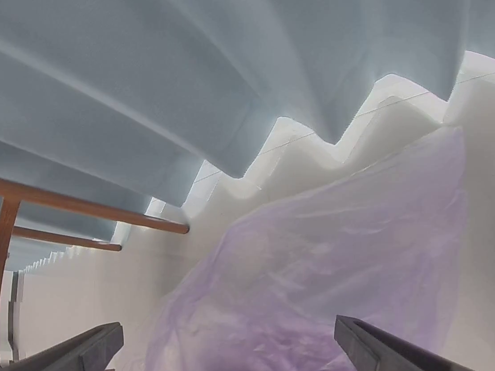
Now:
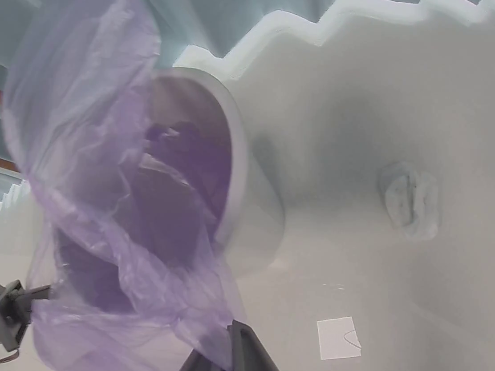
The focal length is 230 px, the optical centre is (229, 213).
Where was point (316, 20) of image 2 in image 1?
[446, 96]
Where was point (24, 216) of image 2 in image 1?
[89, 278]
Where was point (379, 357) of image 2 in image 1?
out of view
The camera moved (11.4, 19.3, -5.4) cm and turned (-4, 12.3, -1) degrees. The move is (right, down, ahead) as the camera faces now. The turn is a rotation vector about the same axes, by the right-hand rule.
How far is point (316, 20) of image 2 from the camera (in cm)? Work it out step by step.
Match in image 1: (446, 96)
Lens distortion: too large to triangulate
Depth by eye ~ 36.6 cm
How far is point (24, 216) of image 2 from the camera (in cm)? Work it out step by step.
Match in image 1: (89, 278)
Lens distortion: too large to triangulate
Depth by eye ~ 77.8 cm
